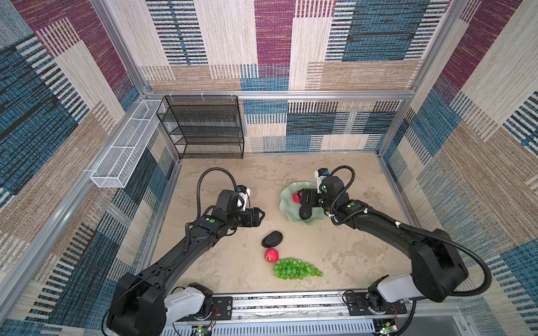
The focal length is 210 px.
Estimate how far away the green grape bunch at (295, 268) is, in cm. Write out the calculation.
Edge pixels: (273, 268), (317, 268)
Real span ~ 17.0 cm
Span in pixels = 317 - 273 = 44 px
Distance = focal length * real span / span in pixels = 210 * 17.0 / 44 = 81.1 cm
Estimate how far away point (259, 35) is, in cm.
78.7
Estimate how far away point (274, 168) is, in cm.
116.8
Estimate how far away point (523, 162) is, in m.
0.559
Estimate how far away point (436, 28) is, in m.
0.791
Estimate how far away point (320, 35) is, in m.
0.795
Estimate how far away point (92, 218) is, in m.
0.679
